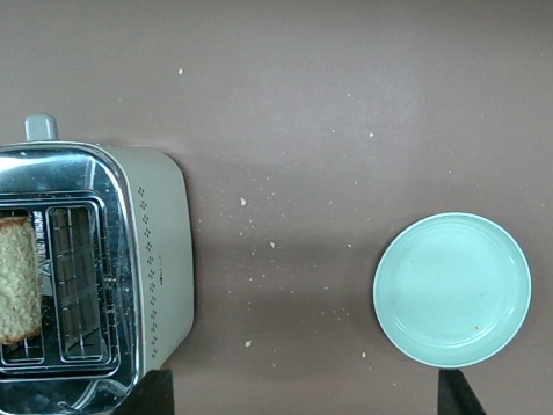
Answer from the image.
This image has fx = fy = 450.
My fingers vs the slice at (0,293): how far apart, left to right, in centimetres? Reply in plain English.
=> Seen from the wrist camera, the slice at (0,293) is offset from the fingertips by 27.0 centimetres left.
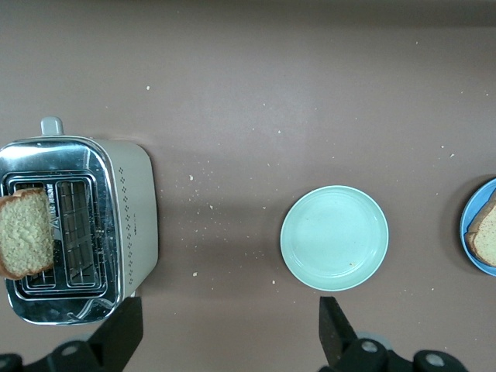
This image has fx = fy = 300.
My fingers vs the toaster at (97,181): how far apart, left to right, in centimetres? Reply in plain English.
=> Seen from the wrist camera, the toaster at (97,181) is offset from the fingertips by 18.1 centimetres left.
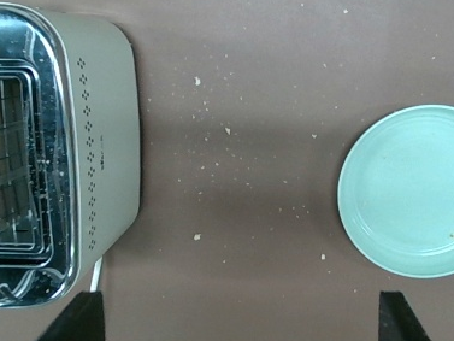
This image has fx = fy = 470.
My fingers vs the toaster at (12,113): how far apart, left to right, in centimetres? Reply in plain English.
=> Seen from the wrist camera, the toaster at (12,113) is offset from the fingertips by 20.4 centimetres left.
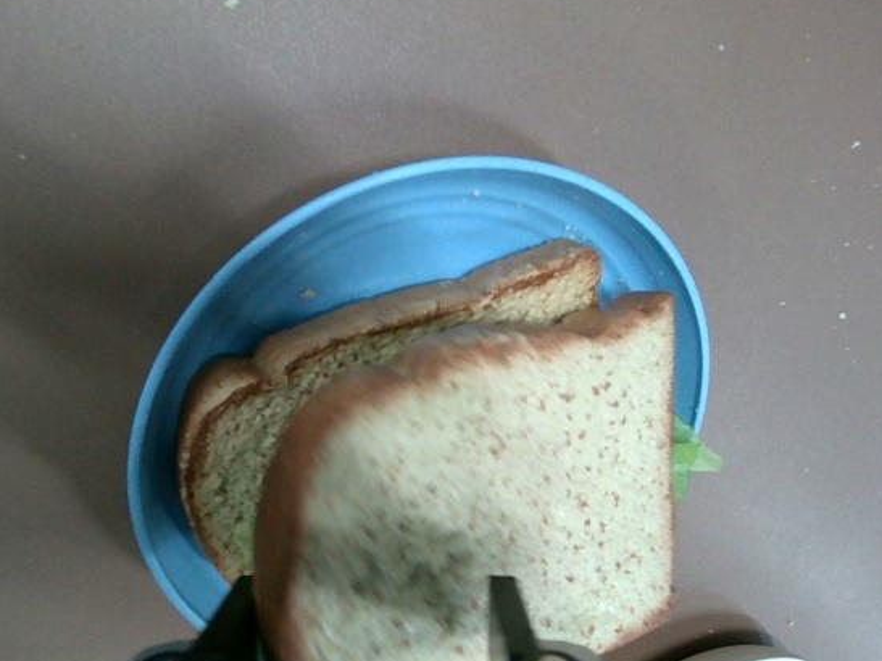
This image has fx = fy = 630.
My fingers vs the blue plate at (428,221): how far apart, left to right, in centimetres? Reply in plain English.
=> Seen from the wrist camera, the blue plate at (428,221) is offset from the fingertips by 1.4 centimetres right.
